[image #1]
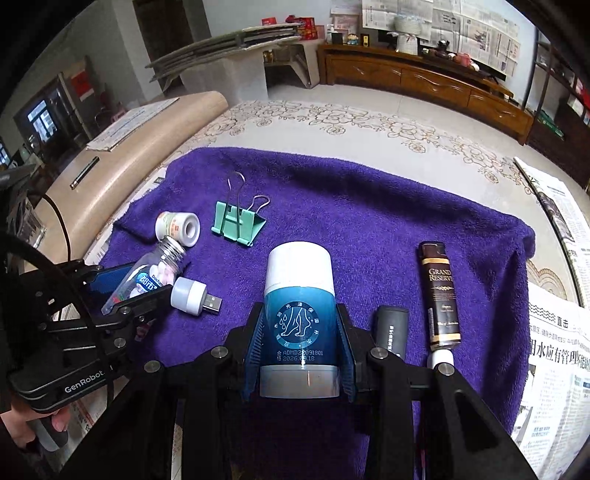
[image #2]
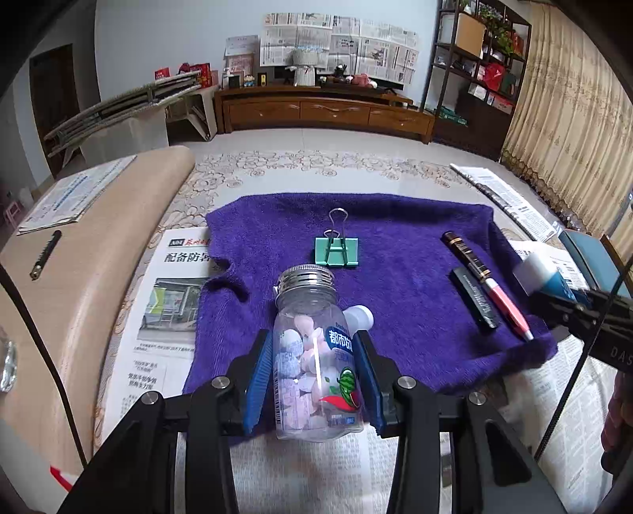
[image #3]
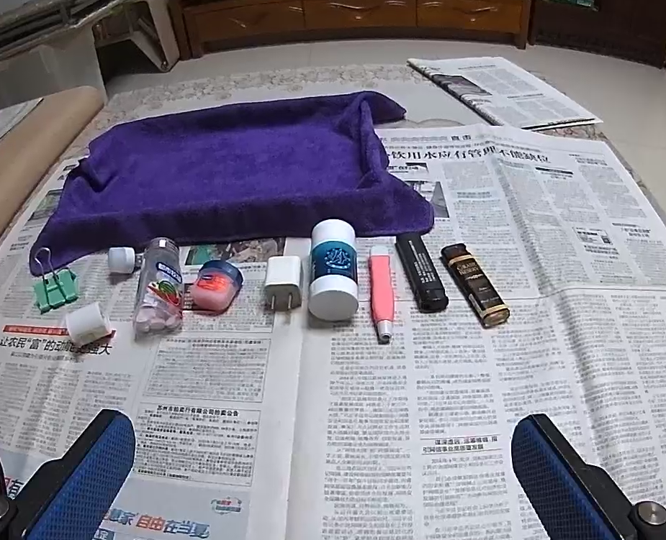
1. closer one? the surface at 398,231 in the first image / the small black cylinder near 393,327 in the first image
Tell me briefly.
Looks like the small black cylinder near 393,327 in the first image.
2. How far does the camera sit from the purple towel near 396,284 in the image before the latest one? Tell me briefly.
It's roughly 8.8 inches from the lens.
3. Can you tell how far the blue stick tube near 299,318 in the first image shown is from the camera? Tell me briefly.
Depth: 3.6 inches.
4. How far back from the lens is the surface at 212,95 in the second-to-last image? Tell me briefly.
Looks like 54.2 inches.
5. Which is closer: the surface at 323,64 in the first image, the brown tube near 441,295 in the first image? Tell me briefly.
I'd say the brown tube near 441,295 in the first image.
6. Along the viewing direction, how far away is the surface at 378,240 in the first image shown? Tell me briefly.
6.6 inches.
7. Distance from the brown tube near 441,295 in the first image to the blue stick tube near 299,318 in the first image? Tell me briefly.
My estimate is 3.9 inches.
